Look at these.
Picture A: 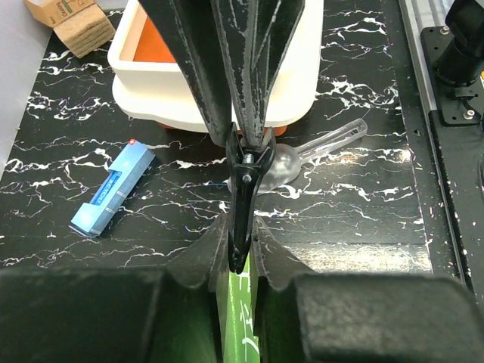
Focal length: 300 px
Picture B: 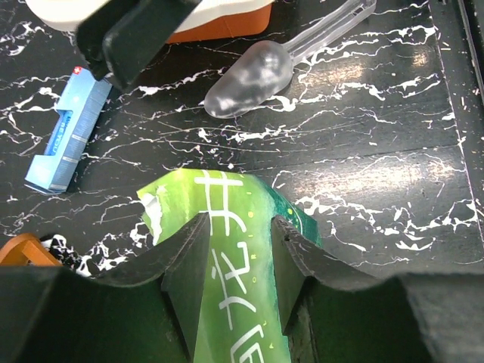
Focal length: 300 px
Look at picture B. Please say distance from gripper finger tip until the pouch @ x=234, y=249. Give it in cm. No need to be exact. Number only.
3

